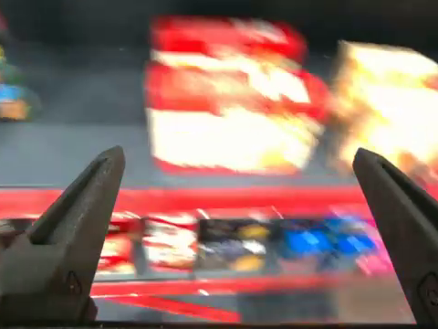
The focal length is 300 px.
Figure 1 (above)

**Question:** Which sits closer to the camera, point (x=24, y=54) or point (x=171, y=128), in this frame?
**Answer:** Between point (x=24, y=54) and point (x=171, y=128), the one more in the foreground is point (x=171, y=128).

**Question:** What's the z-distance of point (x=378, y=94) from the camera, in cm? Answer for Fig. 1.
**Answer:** The camera is separated from point (x=378, y=94) by 39.5 cm.

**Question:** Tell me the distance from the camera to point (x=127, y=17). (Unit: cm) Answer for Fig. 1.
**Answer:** The estimated depth of point (x=127, y=17) from the camera is 52.3 cm.

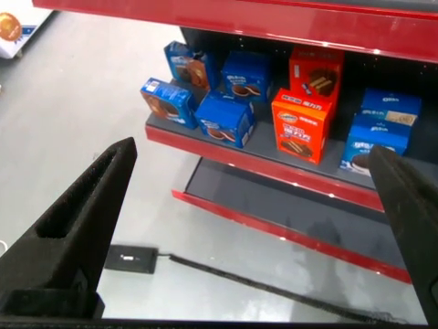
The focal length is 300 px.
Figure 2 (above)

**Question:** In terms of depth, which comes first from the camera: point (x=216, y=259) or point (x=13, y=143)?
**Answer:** Of point (x=13, y=143) and point (x=216, y=259), the one nearer the lens is point (x=216, y=259).

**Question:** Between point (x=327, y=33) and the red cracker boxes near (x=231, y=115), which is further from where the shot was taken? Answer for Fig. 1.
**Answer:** Comparing point (x=327, y=33) and the red cracker boxes near (x=231, y=115), the more distant object is point (x=327, y=33).

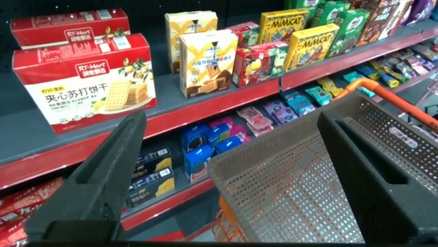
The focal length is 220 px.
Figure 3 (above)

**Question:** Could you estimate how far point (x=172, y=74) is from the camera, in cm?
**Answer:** Measured from the camera, point (x=172, y=74) is 60.3 cm away.

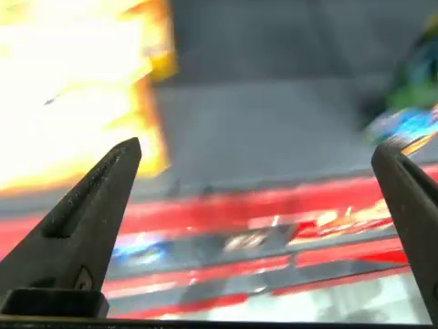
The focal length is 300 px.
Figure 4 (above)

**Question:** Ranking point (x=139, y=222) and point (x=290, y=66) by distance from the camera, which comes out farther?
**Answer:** In this photo, of point (x=139, y=222) and point (x=290, y=66), the more distant one is point (x=290, y=66).

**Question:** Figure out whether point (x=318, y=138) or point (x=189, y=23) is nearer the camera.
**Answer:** In the depth comparison of point (x=189, y=23) and point (x=318, y=138), the closer one is point (x=318, y=138).

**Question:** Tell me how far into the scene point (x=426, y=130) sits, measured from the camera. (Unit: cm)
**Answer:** The depth at point (x=426, y=130) is 26.0 cm.

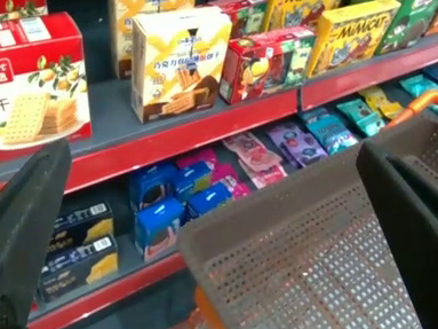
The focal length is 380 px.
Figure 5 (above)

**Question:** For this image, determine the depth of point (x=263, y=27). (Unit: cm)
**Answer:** The depth at point (x=263, y=27) is 70.9 cm.

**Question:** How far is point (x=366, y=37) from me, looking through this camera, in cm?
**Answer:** Measured from the camera, point (x=366, y=37) is 67.6 cm away.

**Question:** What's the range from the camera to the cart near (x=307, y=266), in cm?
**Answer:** The distance from the camera to the cart near (x=307, y=266) comes out to 58.7 cm.

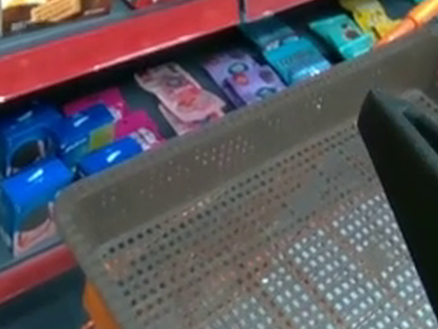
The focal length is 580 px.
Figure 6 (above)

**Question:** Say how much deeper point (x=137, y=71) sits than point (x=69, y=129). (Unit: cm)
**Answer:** Measured from the camera, point (x=137, y=71) sits behind point (x=69, y=129) by 18.1 cm.

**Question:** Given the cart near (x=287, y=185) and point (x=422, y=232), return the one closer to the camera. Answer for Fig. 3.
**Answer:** Of the cart near (x=287, y=185) and point (x=422, y=232), nearest the camera position is point (x=422, y=232).

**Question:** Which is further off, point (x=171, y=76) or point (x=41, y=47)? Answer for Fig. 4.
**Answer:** Of the two, point (x=171, y=76) and point (x=41, y=47), the farther is point (x=171, y=76).

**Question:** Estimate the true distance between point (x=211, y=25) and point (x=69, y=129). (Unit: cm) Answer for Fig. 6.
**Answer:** The distance separating point (x=211, y=25) and point (x=69, y=129) is roughly 38.8 cm.

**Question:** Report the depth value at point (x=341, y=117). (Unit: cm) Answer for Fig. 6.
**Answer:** Point (x=341, y=117) lies at roughly 72.8 cm from the camera.

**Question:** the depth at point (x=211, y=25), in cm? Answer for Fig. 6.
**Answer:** The picture puts point (x=211, y=25) at a depth of 65.3 cm.

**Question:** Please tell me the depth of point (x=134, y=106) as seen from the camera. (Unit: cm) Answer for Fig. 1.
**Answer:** The depth at point (x=134, y=106) is 53.9 cm.

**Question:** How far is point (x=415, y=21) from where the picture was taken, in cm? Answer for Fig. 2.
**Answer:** The camera is separated from point (x=415, y=21) by 26.3 cm.

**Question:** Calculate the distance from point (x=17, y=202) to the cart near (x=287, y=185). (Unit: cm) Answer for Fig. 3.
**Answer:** The distance from point (x=17, y=202) to the cart near (x=287, y=185) is 75.3 cm.

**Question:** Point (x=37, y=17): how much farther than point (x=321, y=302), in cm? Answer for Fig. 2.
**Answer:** The extra depth of point (x=37, y=17) over point (x=321, y=302) is 111.2 cm.

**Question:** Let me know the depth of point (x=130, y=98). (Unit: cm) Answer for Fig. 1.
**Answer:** The distance from the camera to point (x=130, y=98) is 55.0 cm.

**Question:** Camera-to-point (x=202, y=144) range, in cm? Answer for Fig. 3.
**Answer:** Looking through the camera, point (x=202, y=144) is about 90.4 cm away.

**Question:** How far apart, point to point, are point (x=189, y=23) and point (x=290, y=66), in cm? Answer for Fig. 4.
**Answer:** From point (x=189, y=23) to point (x=290, y=66) it is 14.2 cm.

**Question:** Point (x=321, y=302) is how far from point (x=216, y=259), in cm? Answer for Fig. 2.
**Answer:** A string stretched from point (x=216, y=259) to point (x=321, y=302) would measure 39.1 cm.

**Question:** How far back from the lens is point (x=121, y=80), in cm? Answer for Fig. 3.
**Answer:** Judging by eye, point (x=121, y=80) is 42.3 cm from the camera.

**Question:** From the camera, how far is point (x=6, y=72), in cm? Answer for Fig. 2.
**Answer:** Point (x=6, y=72) is at a depth of 199.4 cm.

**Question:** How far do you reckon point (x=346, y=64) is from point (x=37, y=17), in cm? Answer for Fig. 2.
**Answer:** The distance separating point (x=346, y=64) and point (x=37, y=17) is roughly 221.2 cm.

